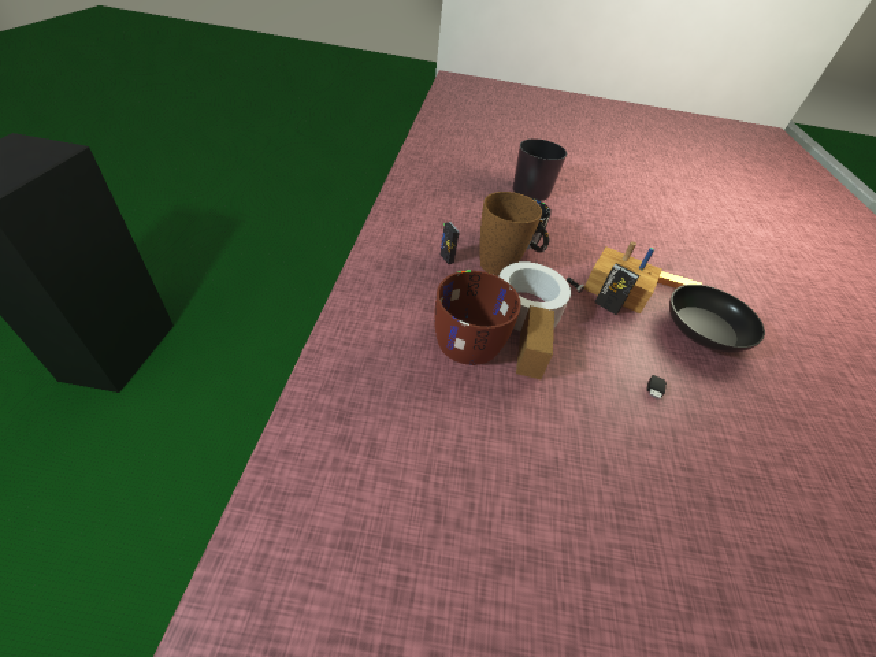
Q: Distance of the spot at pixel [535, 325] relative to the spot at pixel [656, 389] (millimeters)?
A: 181 mm
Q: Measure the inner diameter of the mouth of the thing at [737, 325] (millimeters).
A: 131 mm
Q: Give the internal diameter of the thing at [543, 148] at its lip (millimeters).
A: 92 mm
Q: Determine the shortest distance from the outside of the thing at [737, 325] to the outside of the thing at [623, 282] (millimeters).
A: 64 mm
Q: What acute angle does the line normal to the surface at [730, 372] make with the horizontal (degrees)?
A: 90 degrees
